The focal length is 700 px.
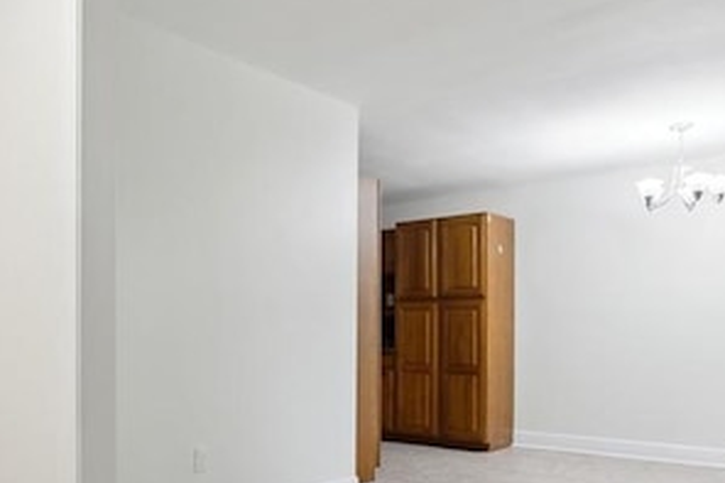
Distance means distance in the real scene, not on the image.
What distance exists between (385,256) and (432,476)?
2.74 m

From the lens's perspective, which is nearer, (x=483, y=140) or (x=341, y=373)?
(x=341, y=373)

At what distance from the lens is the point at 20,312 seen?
1.94m

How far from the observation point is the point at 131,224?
325 cm

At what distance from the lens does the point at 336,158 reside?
4673mm

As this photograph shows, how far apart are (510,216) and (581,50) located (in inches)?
137

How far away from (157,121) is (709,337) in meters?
5.17

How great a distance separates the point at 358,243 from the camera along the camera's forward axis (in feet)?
16.6

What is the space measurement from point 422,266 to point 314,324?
9.78ft

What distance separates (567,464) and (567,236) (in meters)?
2.22

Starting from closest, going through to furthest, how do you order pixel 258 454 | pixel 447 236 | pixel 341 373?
pixel 258 454, pixel 341 373, pixel 447 236

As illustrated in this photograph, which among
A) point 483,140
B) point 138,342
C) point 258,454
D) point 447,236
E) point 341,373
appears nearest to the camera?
point 138,342

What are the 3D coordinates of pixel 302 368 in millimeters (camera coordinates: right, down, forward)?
(-369, 772, 4188)

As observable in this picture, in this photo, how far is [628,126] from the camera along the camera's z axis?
578cm

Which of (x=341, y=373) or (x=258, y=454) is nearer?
(x=258, y=454)

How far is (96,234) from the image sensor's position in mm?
1852

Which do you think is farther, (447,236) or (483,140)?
(447,236)

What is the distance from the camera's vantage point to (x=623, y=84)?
4846mm

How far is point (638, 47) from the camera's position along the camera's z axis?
4267mm

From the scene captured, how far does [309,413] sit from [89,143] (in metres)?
2.72

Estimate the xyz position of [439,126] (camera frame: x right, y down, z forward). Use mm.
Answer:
(503, -801, 5528)

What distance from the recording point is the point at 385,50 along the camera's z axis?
3996 mm

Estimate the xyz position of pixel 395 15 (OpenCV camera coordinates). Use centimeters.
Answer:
(11, -103, 360)
